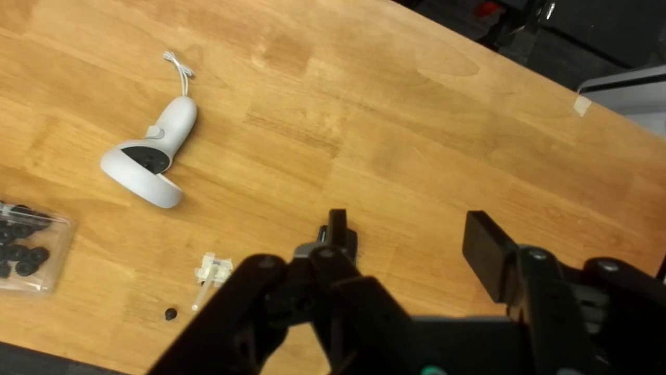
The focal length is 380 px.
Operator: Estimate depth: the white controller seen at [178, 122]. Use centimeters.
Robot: 46.7 centimeters
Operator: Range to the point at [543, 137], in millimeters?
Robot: 573 millimeters
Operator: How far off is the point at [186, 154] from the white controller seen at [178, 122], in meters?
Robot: 0.048 meters
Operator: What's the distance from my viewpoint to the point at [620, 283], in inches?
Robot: 4.2 inches
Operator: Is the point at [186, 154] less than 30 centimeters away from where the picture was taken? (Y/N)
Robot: N
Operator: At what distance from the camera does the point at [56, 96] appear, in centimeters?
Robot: 46.6 centimeters
